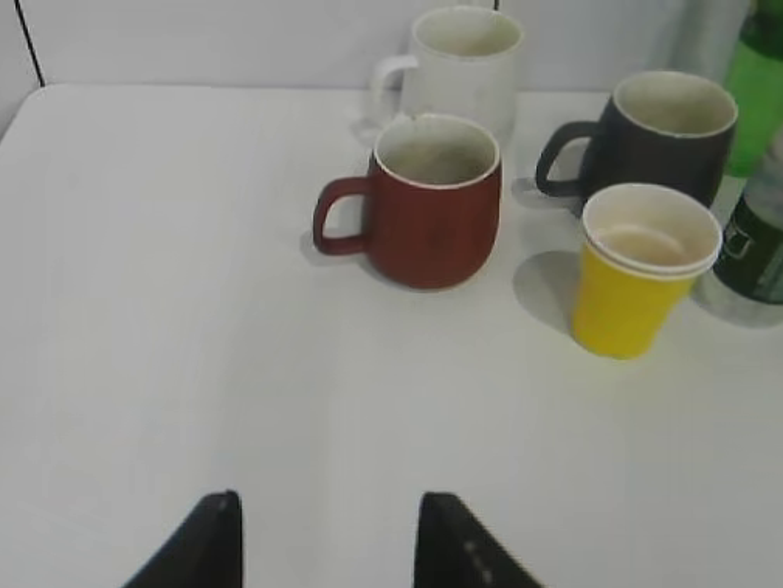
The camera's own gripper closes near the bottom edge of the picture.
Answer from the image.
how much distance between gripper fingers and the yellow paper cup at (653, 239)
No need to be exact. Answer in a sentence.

Right now, the yellow paper cup at (653, 239) is 394 mm from the gripper tips.

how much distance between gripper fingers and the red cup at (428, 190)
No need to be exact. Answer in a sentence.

Right now, the red cup at (428, 190) is 351 mm from the gripper tips.

